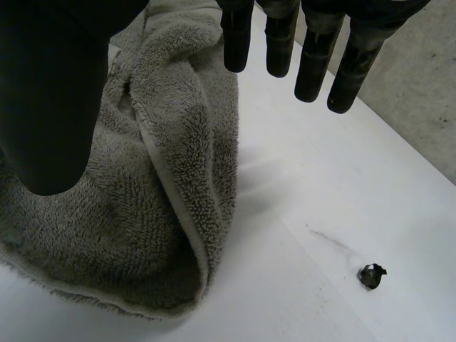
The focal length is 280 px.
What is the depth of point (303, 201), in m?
0.261
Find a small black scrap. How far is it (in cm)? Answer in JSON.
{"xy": [370, 273], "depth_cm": 22.5}
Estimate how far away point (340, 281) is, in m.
0.216
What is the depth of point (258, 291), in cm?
17.5
